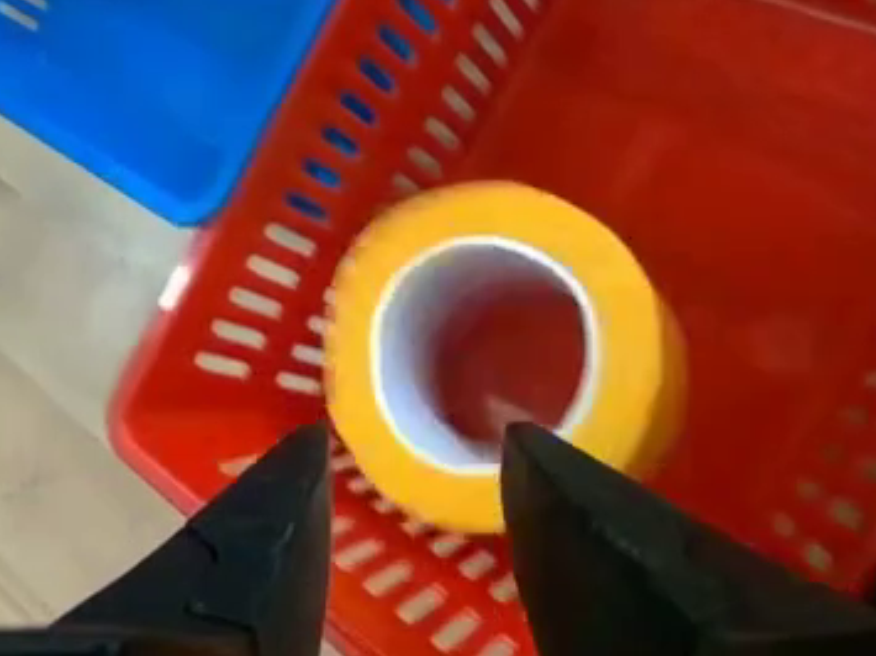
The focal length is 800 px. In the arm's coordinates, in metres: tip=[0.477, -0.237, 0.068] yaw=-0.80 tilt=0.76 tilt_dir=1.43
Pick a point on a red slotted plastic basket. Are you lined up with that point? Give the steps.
Red slotted plastic basket: at (830, 166)
Spot straight below the gripper: (559, 464)
Offset right in the picture ≈ 0.055 m
Offset up in the picture ≈ 0.055 m
Picture right, in the arm's axes = (cos(yaw), sin(yaw)) = (cos(-0.80), sin(-0.80)) = (0.697, -0.717)
Picture up, in the arm's axes = (-sin(yaw), cos(yaw)) = (0.717, 0.697)
Move = offset right × picture right + offset up × picture up = 0.055 × (0.697, -0.717) + 0.055 × (0.717, 0.697) = (0.078, -0.001) m
Goal = tip + move = (0.477, -0.237) + (0.078, -0.001) = (0.555, -0.238) m
Length of the move = √(0.078² + (-0.001)²) = 0.078 m
Lined up (within 0.02 m)? 0.078 ≥ 0.02, so no
